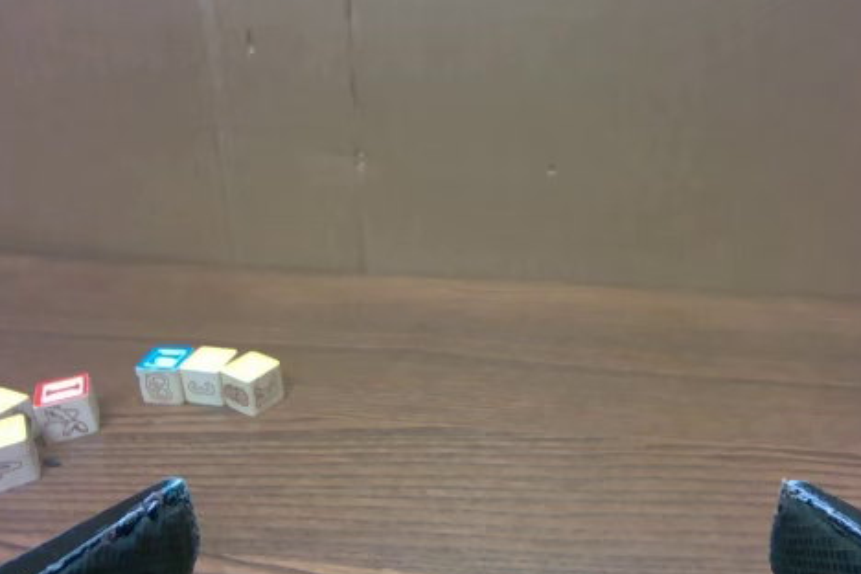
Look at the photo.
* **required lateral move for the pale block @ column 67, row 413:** Left
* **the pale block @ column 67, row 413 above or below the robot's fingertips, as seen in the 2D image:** Above
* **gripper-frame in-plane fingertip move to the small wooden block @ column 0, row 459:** 0.277 m to the left, then 0.157 m down
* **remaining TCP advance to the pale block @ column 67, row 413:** 0.243 m
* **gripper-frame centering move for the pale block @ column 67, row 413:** 0.269 m to the left, then 0.158 m down
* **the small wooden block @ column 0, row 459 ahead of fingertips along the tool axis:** 0.196 m
